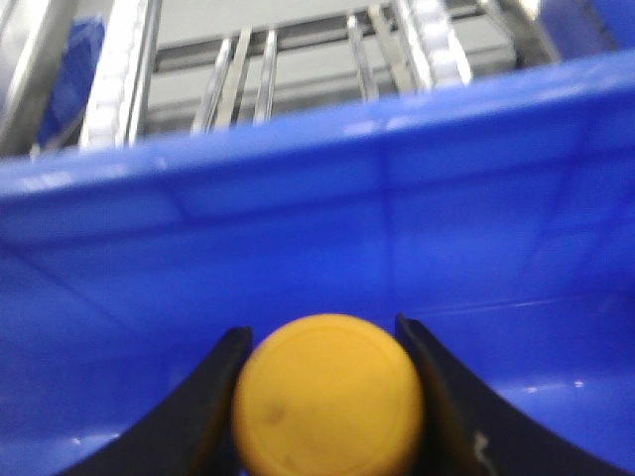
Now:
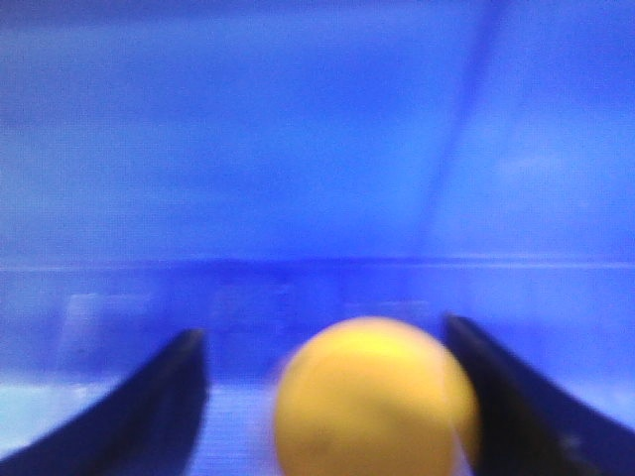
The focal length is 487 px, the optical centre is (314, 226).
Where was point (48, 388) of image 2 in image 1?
hidden
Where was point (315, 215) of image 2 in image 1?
[327, 294]
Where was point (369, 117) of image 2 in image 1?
[348, 244]
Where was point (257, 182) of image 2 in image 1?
[295, 280]
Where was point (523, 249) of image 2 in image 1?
[456, 301]
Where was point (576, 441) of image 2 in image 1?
on the gripper
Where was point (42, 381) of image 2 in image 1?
hidden
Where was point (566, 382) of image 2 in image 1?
[495, 381]
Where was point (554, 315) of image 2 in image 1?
[483, 340]
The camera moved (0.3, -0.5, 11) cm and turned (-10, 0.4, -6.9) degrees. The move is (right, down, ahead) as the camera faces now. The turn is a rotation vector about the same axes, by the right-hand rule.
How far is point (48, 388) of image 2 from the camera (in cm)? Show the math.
Same point in image 1: hidden, so can't triangulate
Depth ≈ 17.7 cm
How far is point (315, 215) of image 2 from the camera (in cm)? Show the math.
Same point in image 1: (327, 294)
Lens distortion: small
With the camera's turn undone = (327, 294) rotated by (10, -0.4, 6.9) degrees = (320, 210)
Disparity in x = 320 - 315 = 5 px, too small to triangulate
Depth ≈ 14.3 cm
